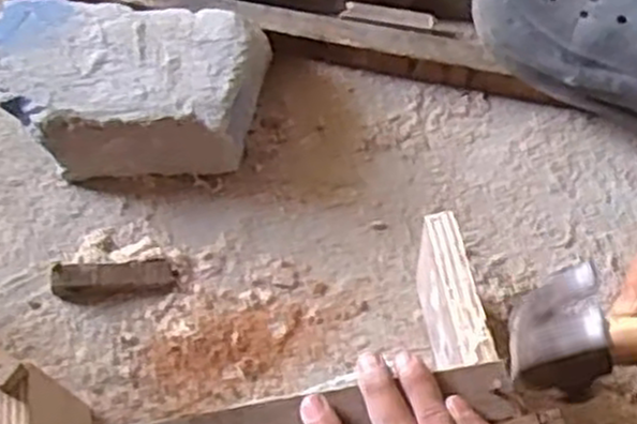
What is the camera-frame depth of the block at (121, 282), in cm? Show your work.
Edges: (50, 284), (176, 278)
Actual size parallel to the image plane ≈ 9.2 cm
Apparent size = √((176 − 50)² + (284 − 278)²) = 126 px
Focal length ≈ 860 px
Depth = focal length × actual size / apparent size = 860 × 9.2 / 126 = 62.8 cm
